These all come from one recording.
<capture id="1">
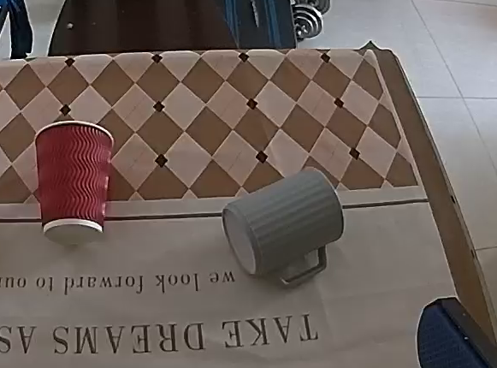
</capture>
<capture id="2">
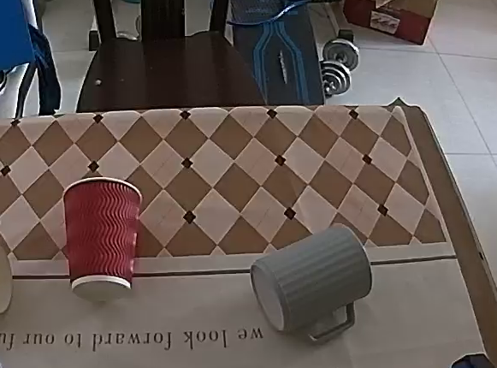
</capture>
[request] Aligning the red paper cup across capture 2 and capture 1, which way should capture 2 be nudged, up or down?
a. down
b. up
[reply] b.
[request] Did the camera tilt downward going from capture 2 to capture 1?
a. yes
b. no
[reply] a.
